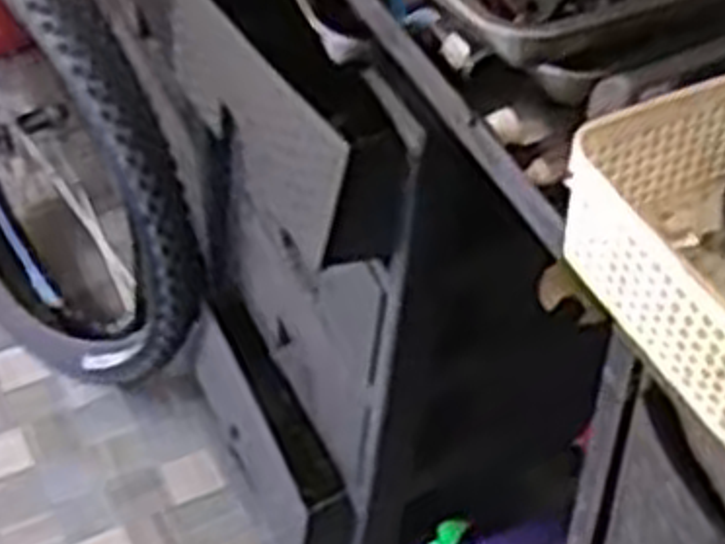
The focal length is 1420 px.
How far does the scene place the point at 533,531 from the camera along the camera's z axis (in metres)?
1.390

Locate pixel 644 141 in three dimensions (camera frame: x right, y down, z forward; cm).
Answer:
(15.3, -7.1, 76.0)

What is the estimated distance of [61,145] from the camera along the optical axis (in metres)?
1.953

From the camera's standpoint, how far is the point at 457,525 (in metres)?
1.415

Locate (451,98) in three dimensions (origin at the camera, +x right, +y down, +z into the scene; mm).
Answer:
(57, -112, 913)

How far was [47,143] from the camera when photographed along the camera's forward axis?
193.8cm

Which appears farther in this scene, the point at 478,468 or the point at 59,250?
the point at 59,250

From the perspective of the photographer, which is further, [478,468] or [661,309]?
[478,468]

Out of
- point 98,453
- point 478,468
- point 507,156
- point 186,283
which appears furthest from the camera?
point 98,453

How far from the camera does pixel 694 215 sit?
812 mm

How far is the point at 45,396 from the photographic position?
181.0 centimetres

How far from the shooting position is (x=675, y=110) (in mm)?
759

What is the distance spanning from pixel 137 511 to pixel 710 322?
1.171 m

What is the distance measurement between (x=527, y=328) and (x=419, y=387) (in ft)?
0.371

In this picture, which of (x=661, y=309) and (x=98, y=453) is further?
(x=98, y=453)

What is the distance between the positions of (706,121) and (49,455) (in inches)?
46.73

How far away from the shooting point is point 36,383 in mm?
1818

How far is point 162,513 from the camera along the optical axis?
1720mm

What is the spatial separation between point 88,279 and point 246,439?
0.464 meters

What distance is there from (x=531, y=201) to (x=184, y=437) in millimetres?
955

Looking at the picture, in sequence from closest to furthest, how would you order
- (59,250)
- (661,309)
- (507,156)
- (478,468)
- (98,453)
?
1. (661,309)
2. (507,156)
3. (478,468)
4. (98,453)
5. (59,250)

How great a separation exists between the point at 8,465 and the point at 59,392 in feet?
0.360

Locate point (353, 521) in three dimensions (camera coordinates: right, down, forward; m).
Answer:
(-0.008, 0.246, 1.417)
